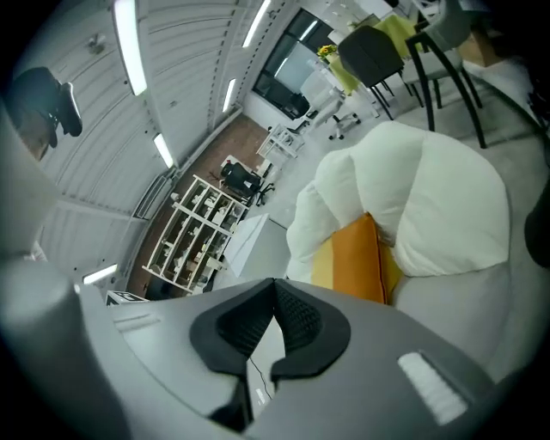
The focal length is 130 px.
**Question:** From this vantage point, how far off is the spot at pixel (186, 188)? No need to be exact. Say it as you would aloud.
**Answer:** three hundred sixty centimetres

**Question:** Identify the one closer to the camera: the spot at pixel (208, 258) or the spot at pixel (261, 242).
**Answer:** the spot at pixel (261, 242)

**Question:** what is distance of the spot at pixel (161, 217) to the camera
No need to be exact. Say it as you would aloud.
**Answer:** three hundred twenty-six centimetres

